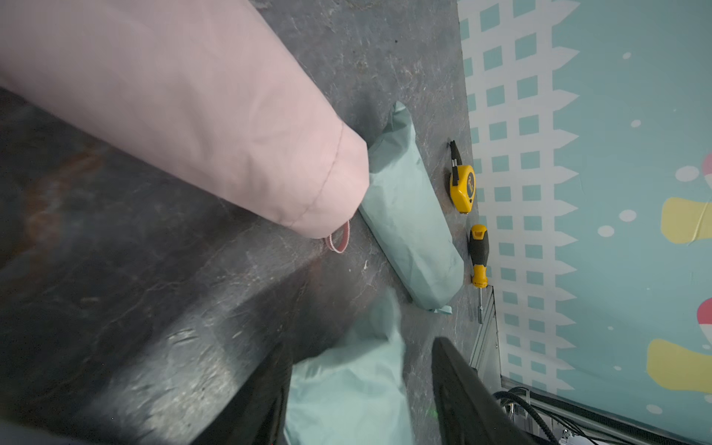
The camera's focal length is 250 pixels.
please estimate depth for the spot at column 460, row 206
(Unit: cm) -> Around 37.2 centimetres.
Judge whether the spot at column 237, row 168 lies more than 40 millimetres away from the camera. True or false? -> True.
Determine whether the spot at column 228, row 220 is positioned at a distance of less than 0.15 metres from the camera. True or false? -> True.
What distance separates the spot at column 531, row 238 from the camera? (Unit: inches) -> Around 20.4 inches.
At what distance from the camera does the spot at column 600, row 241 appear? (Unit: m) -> Around 0.453 metres.
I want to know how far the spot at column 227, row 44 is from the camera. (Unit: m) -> Around 0.078 metres.
